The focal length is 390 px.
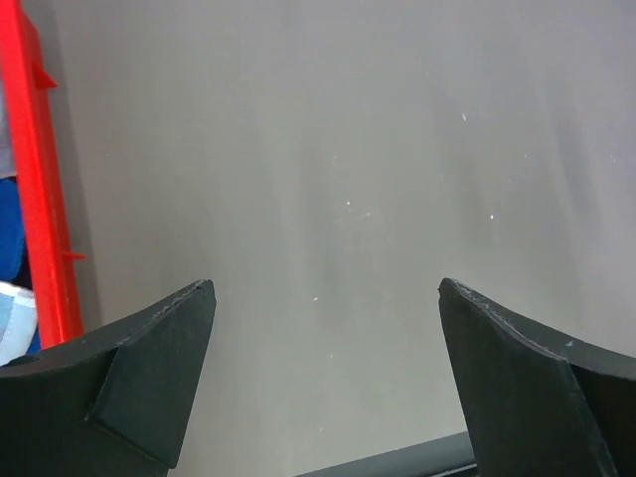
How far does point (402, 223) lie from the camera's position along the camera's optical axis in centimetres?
36.9

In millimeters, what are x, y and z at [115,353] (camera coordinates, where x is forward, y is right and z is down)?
(82, -44, 24)

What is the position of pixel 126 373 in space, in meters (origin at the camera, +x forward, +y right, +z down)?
(0.086, -0.044, 0.030)

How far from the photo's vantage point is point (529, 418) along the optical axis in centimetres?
8.3

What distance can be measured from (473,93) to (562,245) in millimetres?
184

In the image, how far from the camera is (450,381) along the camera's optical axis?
0.36 metres

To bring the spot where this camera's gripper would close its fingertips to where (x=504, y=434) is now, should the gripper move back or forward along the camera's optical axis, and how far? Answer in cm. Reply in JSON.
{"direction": "back", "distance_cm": 5.4}

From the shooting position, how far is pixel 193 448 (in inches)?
12.33

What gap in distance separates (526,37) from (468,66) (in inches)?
3.32

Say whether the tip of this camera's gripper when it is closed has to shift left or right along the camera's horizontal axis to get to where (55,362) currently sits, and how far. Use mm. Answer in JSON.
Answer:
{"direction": "left", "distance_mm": 50}

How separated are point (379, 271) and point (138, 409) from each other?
11.20 inches

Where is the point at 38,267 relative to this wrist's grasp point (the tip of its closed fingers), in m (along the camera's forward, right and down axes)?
(0.086, -0.176, -0.002)

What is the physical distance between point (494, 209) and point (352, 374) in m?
0.21

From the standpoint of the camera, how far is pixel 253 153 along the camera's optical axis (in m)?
0.35

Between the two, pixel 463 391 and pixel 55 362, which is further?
pixel 463 391

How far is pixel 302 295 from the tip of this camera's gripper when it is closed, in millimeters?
198

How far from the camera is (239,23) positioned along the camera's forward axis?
1.193ft

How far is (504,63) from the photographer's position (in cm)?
41.4

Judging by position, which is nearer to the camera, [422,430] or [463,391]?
[463,391]

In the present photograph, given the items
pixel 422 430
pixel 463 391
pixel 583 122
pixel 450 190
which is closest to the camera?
pixel 463 391

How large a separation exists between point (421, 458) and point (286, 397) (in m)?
0.14

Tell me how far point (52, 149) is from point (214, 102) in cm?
13.6

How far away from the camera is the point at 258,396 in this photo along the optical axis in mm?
327

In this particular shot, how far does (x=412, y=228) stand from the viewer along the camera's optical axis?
1.216 feet

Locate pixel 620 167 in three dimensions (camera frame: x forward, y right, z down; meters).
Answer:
(0.426, 0.330, -0.080)

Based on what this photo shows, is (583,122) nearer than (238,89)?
No

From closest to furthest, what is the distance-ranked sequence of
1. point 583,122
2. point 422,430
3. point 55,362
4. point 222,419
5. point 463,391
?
1. point 55,362
2. point 463,391
3. point 222,419
4. point 422,430
5. point 583,122
